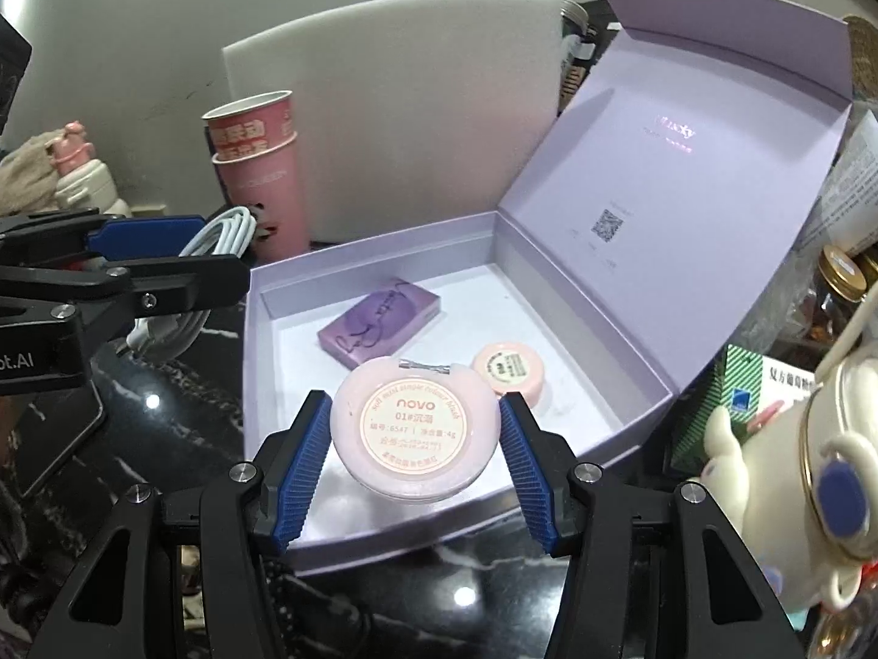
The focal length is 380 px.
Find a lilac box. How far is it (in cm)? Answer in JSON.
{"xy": [655, 211], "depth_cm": 19.7}
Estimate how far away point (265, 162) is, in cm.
29.9
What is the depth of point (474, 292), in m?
0.326
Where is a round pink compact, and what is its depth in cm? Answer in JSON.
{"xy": [415, 431], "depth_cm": 11.1}
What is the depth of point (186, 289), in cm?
9.9
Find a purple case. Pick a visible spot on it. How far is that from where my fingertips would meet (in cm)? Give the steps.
Where the fingertips would meet: pixel (419, 402), depth ≈ 12.9 cm
Purple case: pixel (381, 324), depth ≈ 28.2 cm
Ahead = object depth - fingertip depth = 28.2 - 12.9 = 15.3 cm
Right of the fingertips ≈ -2.8 cm
Down from the fingertips ≈ -1.7 cm
Total distance = √(ahead² + right² + down²) = √(15.3² + (-2.8)² + (-1.7)²) = 15.6 cm
